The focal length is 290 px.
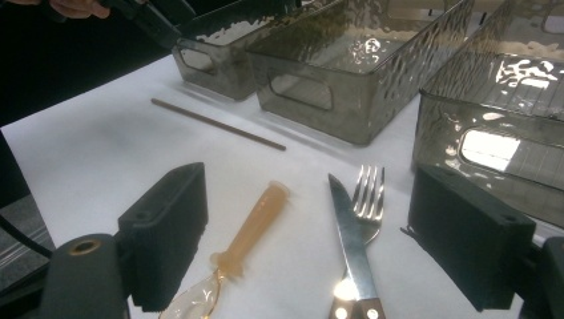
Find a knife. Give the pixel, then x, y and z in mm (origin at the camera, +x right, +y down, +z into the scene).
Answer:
[349,239], at (47, 55, 199)

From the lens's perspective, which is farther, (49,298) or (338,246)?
(338,246)

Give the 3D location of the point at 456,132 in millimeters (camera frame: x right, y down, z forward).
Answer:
(119, -19, 195)

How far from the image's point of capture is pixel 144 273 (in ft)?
0.21

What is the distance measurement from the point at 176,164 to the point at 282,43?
0.19 metres

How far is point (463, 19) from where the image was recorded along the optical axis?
34.9cm

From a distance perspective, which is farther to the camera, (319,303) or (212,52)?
(212,52)

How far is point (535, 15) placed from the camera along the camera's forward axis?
0.33 meters

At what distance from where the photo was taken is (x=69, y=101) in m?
0.47

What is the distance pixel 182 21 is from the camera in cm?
36.0

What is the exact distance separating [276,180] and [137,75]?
0.40m

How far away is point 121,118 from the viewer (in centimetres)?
40.5

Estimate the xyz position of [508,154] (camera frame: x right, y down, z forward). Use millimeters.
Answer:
(168, -3, 212)

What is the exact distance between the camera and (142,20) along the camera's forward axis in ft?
0.94

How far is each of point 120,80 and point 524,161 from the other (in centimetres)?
57.3

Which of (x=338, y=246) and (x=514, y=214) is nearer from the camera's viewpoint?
(x=514, y=214)

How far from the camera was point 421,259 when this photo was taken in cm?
18.9

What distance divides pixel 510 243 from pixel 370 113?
0.661 ft
